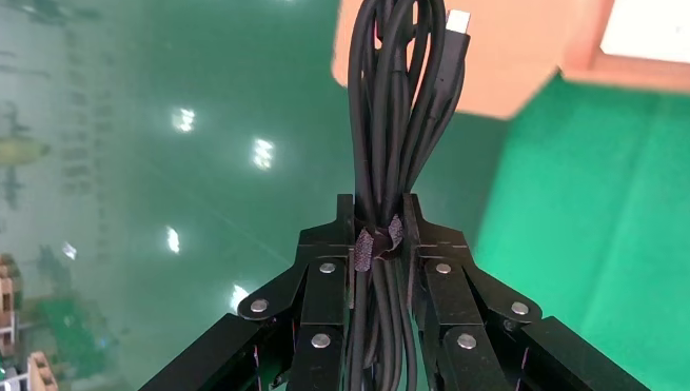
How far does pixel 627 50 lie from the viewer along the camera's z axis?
1.126 ft

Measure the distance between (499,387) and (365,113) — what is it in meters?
0.093

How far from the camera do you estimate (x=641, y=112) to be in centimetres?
33.9

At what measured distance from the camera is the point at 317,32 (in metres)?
0.556

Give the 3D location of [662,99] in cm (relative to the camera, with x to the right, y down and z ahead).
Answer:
(23.2, -7.0, 33.0)

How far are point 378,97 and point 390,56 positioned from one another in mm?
13

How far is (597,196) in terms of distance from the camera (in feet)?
1.199

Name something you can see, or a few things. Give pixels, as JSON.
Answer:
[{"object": "data cable", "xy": [396, 101]}]

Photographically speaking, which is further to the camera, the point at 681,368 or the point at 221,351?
the point at 681,368

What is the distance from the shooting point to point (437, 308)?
0.104 meters

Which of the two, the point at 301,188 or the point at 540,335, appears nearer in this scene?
the point at 540,335

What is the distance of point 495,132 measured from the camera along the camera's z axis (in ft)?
1.372

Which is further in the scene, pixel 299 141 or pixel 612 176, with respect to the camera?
pixel 299 141

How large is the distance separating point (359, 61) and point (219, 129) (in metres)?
0.618

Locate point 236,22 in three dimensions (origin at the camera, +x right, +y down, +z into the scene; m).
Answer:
(-0.157, -0.250, 0.667)

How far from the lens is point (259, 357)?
100mm

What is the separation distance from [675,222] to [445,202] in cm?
19.3

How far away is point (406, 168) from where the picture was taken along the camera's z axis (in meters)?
0.150
